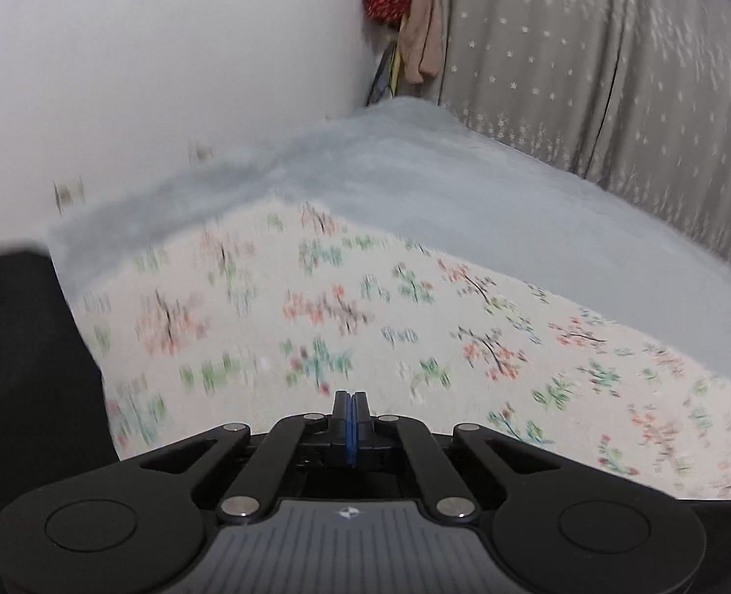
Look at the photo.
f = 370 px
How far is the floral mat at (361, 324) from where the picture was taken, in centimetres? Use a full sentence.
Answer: The camera sees the floral mat at (361, 324) at a depth of 24.7 cm.
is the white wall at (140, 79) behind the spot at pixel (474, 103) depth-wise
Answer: no
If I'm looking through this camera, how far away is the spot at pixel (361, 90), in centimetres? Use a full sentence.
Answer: Along the camera's viewing axis, the spot at pixel (361, 90) is 179.7 cm out.
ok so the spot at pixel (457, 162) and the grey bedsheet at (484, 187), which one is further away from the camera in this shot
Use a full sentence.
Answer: From the camera's viewpoint, the farther of the spot at pixel (457, 162) and the grey bedsheet at (484, 187) is the spot at pixel (457, 162).
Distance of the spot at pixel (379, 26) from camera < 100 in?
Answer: yes
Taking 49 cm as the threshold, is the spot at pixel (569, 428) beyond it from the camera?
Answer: no
